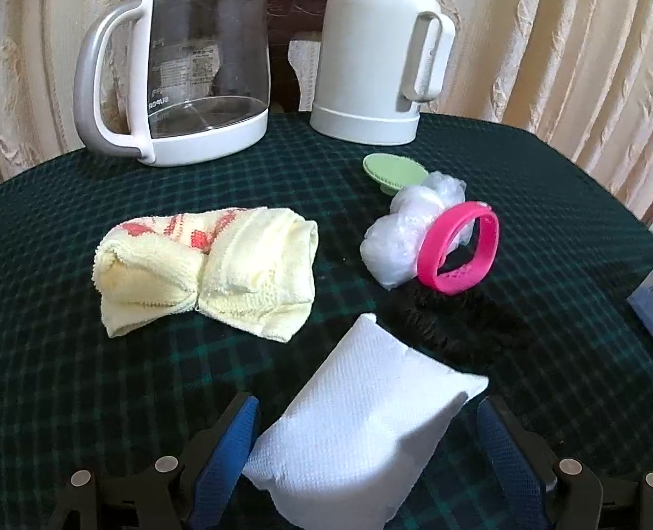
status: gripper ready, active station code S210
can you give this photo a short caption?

A robot gripper reaches over a dark checked tabletop with kettles, cloth and small odds and ends.

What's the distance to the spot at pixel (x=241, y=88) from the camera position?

approximately 27.0 cm

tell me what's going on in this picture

a gripper with blue pads is over a table holding a folded cream towel, a white packet, a pink band, a crumpled plastic bag, a green lid-like thing and two kettle-like jugs by a curtain.

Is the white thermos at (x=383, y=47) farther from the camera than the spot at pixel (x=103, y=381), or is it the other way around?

the white thermos at (x=383, y=47)

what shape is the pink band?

a rounded loop

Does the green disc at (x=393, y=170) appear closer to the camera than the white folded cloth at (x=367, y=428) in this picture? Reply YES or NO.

NO

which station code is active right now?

S210

